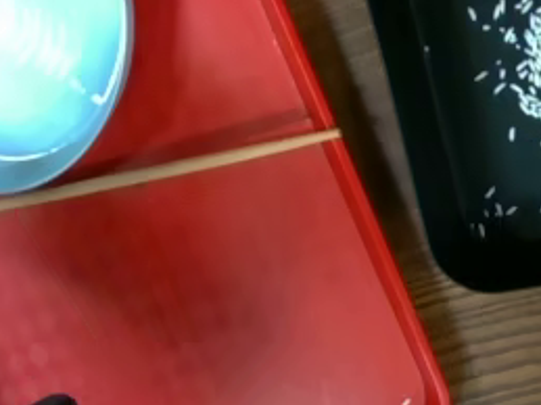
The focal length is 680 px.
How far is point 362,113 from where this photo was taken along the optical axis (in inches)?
12.39

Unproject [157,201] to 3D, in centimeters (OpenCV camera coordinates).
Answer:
(-5.6, -0.1, 36.9)

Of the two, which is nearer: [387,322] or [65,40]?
[387,322]

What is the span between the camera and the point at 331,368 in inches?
13.88

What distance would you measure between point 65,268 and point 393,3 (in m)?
0.234

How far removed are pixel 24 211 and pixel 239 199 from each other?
0.130 meters

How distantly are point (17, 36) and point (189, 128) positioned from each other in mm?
101

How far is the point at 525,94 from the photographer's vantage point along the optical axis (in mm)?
281

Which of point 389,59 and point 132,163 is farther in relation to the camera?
point 132,163

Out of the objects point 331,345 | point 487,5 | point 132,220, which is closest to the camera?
point 487,5

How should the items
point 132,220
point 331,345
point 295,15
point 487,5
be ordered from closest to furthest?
point 487,5
point 295,15
point 331,345
point 132,220

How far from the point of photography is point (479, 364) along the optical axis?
0.320 metres

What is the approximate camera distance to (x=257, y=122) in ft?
1.101

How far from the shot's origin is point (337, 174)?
12.70 inches

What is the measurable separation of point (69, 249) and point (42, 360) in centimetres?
7.4

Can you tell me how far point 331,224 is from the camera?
13.12 inches

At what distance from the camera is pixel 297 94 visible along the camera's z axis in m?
0.324

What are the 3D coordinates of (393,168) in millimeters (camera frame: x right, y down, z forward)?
(58, -16, 315)

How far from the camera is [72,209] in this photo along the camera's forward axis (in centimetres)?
39.2

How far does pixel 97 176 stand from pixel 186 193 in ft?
0.171

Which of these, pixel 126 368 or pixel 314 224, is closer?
pixel 314 224

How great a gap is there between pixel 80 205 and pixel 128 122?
0.186ft

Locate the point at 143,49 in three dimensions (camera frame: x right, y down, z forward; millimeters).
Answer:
(-60, -76, 351)
